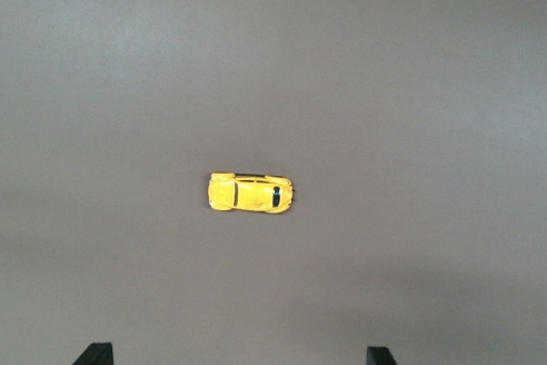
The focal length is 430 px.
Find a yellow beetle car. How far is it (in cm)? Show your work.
Position in the image: (267, 194)
Endpoints: (208, 190), (292, 195)
Span in the image = sqrt((292 - 208)**2 + (195 - 190)**2) = 84 px
Real span ~ 10.6 cm
Distance from the camera = focal length * real span / span in the image = 430 * 10.6 / 84 = 54.3 cm
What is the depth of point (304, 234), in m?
0.572
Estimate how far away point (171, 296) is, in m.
0.590
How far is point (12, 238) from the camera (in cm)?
58.5
